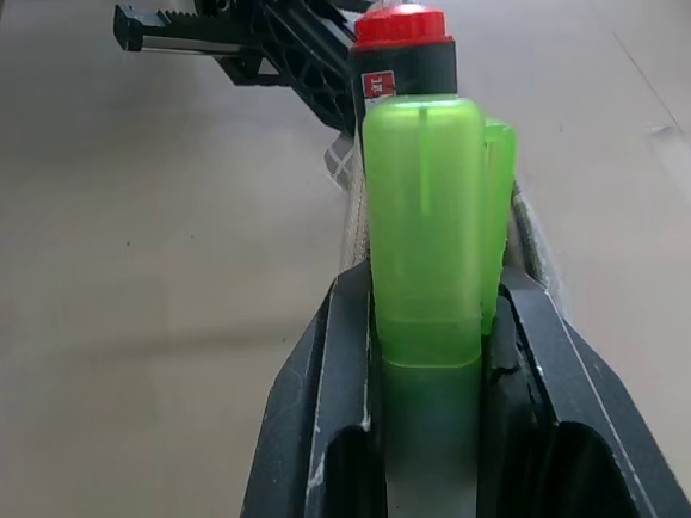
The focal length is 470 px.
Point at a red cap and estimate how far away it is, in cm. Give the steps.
Position in the image: (396, 25)
Endpoints: (356, 30), (444, 20)
Size in the image = √((444 − 356)² + (30 − 20)²) = 89 px
Physical size ≈ 1.6 cm
Depth = focal length × physical size ÷ size in the image = 470 × 1.6 ÷ 89 = 8.4 cm
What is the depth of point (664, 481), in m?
0.053
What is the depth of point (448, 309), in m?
0.064
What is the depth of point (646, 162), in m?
0.287
